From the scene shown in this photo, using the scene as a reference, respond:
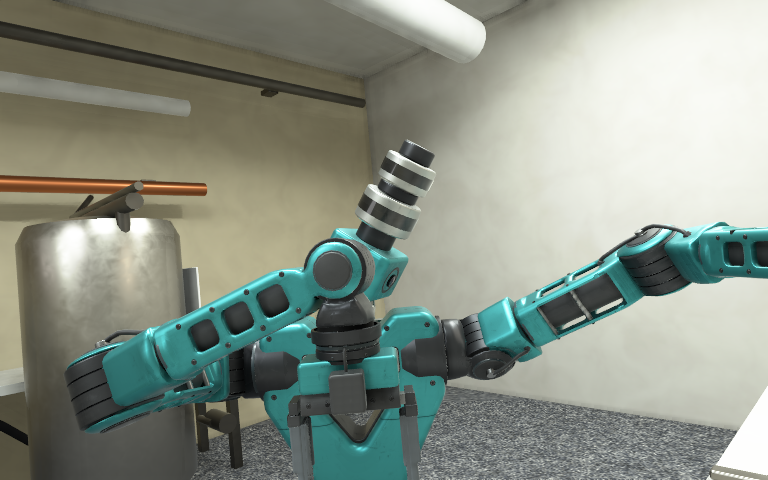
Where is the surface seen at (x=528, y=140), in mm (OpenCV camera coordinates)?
(1200, -826, 4095)

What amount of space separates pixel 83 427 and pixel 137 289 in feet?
5.655

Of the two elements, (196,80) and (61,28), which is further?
(196,80)

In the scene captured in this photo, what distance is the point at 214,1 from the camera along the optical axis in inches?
142.95

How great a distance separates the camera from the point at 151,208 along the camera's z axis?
3764 millimetres

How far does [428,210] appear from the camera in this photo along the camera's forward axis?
4894 mm

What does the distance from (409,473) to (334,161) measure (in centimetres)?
474.8

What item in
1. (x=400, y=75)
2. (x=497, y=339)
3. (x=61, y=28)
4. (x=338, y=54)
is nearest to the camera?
(x=497, y=339)

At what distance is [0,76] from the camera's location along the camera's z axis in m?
2.856

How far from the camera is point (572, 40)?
3.798m

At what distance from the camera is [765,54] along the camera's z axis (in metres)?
2.969

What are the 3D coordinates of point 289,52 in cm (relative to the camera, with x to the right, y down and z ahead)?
(-88.5, -175.6, 462.0)

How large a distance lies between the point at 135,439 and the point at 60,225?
3.022ft

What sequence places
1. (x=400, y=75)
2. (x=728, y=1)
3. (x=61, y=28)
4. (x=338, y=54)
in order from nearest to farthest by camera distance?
1. (x=728, y=1)
2. (x=61, y=28)
3. (x=338, y=54)
4. (x=400, y=75)

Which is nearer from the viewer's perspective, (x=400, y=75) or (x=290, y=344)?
(x=290, y=344)

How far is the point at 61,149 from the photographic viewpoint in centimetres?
338.3

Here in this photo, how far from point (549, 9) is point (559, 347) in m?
2.701

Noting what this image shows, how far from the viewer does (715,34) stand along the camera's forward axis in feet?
10.312

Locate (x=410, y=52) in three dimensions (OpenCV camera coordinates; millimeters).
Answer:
(262, -1854, 4878)

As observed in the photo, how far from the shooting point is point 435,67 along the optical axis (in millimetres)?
4755

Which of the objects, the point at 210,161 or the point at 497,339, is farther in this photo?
the point at 210,161

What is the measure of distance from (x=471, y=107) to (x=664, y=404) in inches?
111.11

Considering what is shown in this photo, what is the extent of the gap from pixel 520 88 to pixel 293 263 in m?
2.532
